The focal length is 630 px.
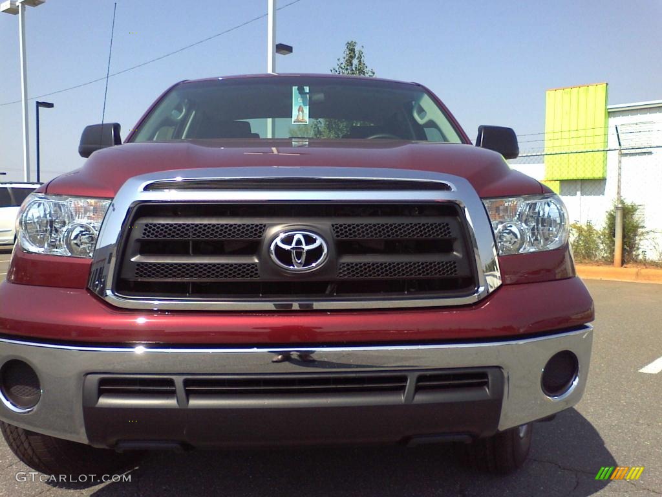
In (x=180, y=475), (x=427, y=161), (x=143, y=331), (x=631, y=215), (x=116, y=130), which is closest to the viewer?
(x=143, y=331)

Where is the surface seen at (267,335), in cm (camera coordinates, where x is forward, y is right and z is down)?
(184, -18, 25)

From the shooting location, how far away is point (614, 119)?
18.6m

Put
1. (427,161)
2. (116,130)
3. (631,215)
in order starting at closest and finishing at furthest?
(427,161), (116,130), (631,215)

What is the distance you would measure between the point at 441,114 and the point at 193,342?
7.53 feet

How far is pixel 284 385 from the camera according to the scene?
1.86 meters

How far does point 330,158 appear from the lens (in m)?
2.14

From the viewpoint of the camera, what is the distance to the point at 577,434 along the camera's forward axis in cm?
312

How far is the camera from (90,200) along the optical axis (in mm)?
2064

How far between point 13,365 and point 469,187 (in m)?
1.55

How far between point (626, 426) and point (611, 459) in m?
0.53

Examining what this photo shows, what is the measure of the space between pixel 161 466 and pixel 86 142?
1.76 m

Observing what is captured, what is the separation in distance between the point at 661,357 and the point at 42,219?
4.46 metres

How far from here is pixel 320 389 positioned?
1.88 m

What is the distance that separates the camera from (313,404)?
1849 millimetres

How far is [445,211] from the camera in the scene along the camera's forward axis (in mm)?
2047

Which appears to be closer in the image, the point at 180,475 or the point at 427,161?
the point at 427,161

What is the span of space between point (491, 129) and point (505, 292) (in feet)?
5.33

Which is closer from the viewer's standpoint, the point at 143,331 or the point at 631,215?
the point at 143,331

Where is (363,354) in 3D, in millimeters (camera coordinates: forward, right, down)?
(1856, 96, 313)

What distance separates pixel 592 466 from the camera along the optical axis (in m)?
2.70

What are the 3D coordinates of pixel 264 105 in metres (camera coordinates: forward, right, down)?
(3.58, -0.38, -0.81)

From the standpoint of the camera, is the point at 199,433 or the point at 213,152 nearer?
the point at 199,433
